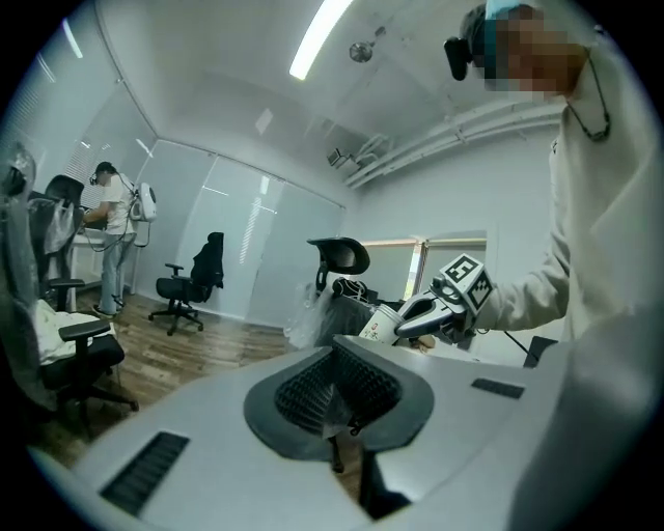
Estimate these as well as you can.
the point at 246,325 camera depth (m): 2.07
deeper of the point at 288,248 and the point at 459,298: point at 288,248
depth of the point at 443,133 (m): 1.26
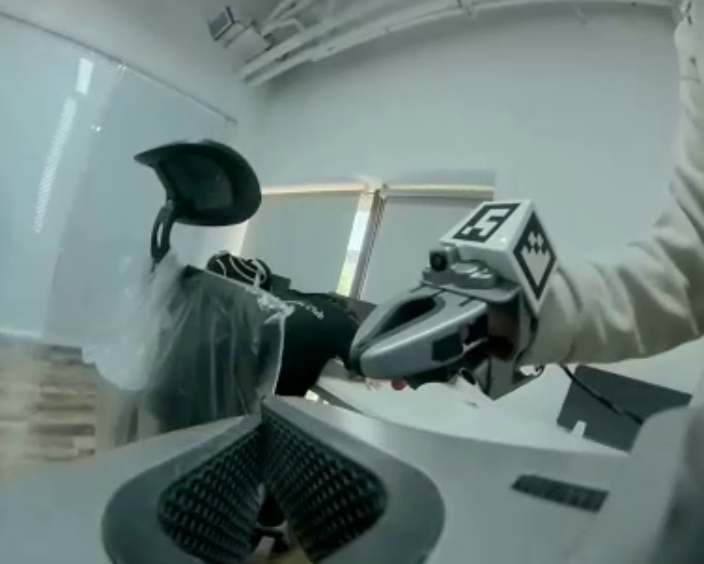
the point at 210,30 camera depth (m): 1.83
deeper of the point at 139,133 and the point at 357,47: point at 357,47
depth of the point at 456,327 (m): 0.20
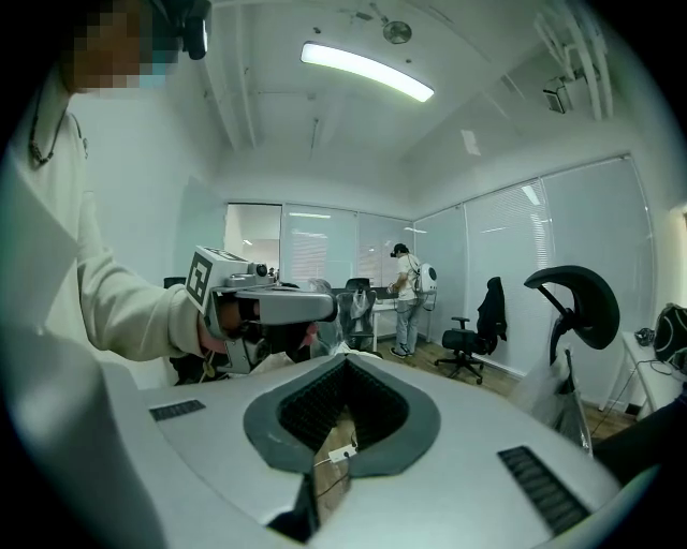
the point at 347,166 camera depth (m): 2.76
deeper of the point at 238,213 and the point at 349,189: point at 349,189
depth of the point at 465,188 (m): 2.01
